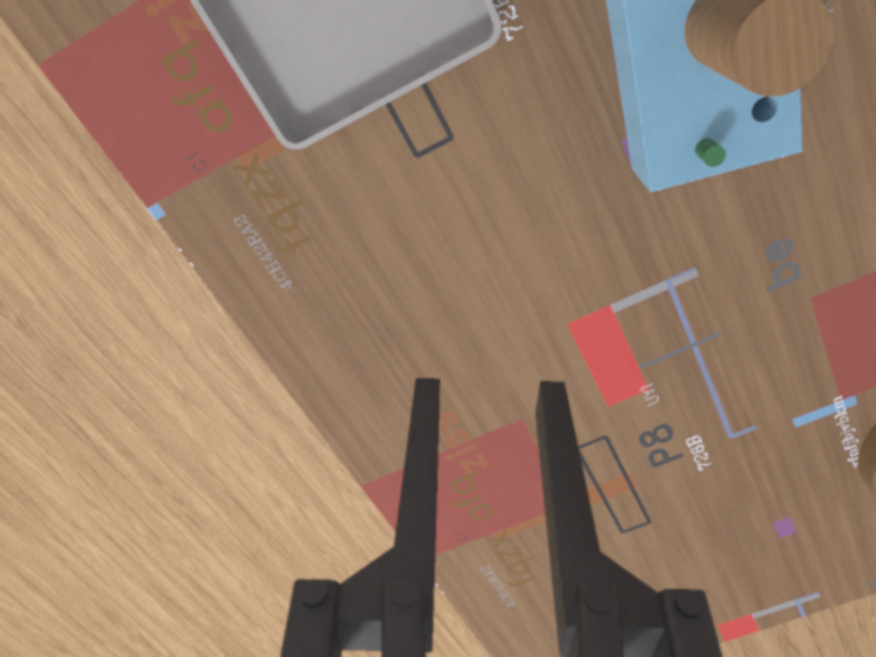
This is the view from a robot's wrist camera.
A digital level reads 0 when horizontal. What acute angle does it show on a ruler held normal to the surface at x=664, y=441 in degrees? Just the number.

90

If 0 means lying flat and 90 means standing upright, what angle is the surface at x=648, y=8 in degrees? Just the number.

0

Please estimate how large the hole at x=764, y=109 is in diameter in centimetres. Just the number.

1

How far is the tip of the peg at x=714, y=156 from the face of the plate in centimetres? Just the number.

1

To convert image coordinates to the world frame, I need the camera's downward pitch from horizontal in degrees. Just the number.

60

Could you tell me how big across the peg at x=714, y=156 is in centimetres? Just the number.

1

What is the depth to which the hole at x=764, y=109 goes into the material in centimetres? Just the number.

2

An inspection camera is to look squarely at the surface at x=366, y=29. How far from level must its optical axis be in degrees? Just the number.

90

